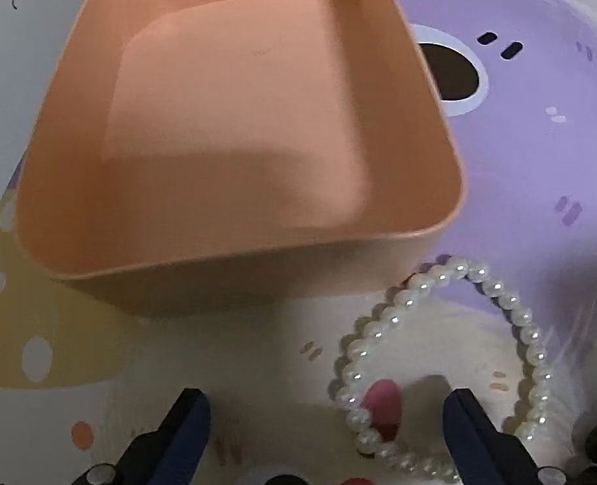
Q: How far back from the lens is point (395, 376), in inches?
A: 4.6 in
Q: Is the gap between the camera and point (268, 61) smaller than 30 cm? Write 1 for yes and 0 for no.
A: 1
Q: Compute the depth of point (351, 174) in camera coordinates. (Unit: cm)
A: 14.1 cm
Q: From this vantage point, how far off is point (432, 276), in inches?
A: 5.0 in
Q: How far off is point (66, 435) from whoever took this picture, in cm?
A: 11.4 cm
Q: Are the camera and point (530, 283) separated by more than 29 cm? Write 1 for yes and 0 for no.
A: 0
